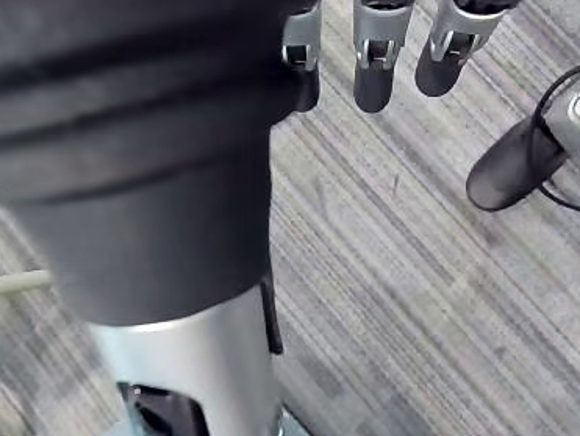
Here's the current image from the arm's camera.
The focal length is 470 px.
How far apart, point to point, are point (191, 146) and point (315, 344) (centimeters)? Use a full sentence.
The actual distance between point (191, 146) and point (315, 344) is close to 62.7 centimeters.
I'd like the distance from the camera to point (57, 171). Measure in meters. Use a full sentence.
Along the camera's viewing axis, point (57, 171) is 0.053 meters out.
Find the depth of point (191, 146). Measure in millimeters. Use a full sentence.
Looking through the camera, point (191, 146) is about 55 millimeters away.
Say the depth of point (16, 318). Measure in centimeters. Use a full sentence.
Seen from the camera, point (16, 318) lies at a depth of 83.0 centimeters.
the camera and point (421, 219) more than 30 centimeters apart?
yes
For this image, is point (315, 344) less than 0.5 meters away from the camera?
no
